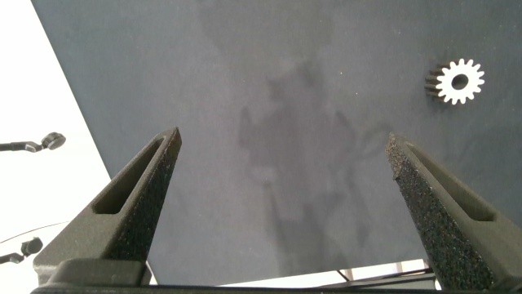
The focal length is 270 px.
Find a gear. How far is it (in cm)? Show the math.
Position in the image: (453, 81)
Endpoints: (448, 63), (463, 103)
Span in pixels = sqrt((463 - 448)^2 + (103 - 63)^2) = 43 px
True span ≈ 4.2 cm
Distance from the camera = focal length * true span / span in pixels = 270 * 4.2 / 43 = 26.4 cm
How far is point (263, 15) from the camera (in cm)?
28.4
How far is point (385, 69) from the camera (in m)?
0.284
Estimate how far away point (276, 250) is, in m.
0.363
